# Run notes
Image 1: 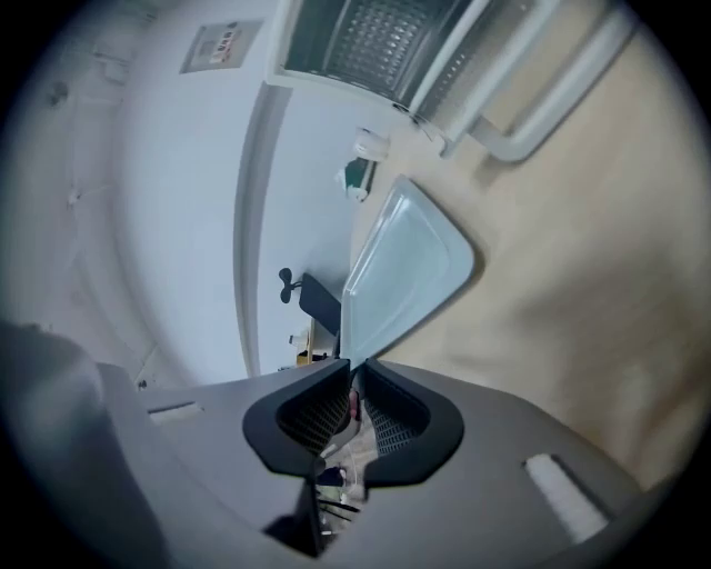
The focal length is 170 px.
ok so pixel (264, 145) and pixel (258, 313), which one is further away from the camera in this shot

pixel (258, 313)

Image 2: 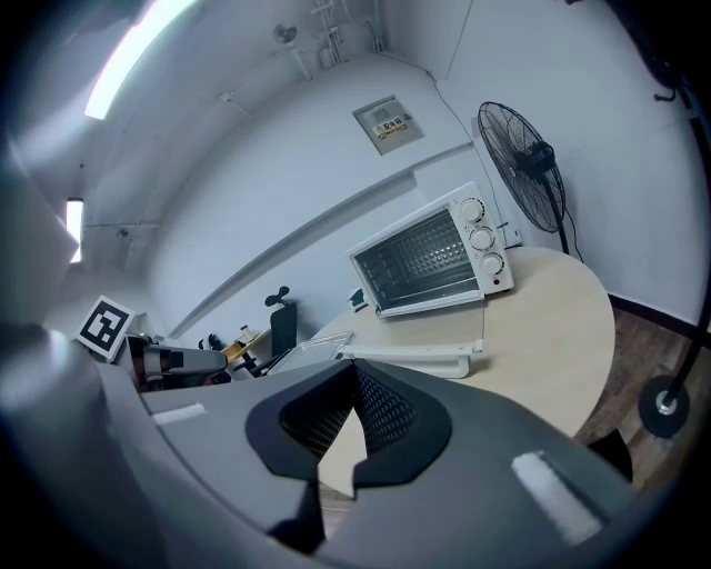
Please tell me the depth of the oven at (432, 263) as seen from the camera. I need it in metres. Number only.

0.60

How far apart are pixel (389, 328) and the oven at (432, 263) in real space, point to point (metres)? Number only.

0.30

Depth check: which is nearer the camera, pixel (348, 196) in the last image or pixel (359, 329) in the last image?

pixel (359, 329) in the last image

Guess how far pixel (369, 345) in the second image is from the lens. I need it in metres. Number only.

0.46

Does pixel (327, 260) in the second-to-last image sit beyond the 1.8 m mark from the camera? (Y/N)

N.

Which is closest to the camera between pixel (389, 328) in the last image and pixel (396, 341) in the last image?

pixel (396, 341) in the last image

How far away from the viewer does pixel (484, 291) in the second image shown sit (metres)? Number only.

0.34

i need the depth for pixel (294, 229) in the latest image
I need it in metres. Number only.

1.40

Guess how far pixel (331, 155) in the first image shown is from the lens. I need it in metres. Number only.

0.96

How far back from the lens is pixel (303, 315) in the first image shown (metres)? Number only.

1.63

